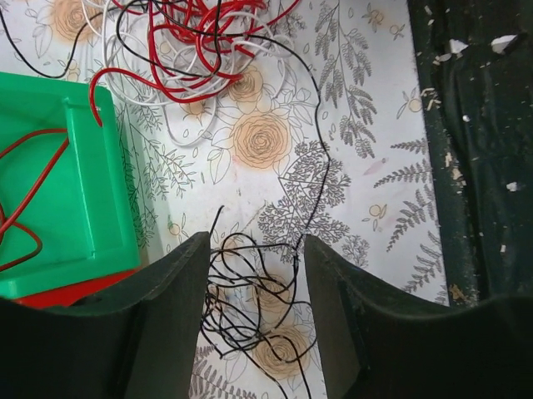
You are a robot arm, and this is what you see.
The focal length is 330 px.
(1) To center the gripper on the green tray at x=69, y=222, go left or right? Tell me briefly.
Solution: I'm going with left.
(2) tcp to the green tray at x=69, y=222 along the approach axis, how far
Tell me briefly.
Solution: 6.1 centimeters forward.
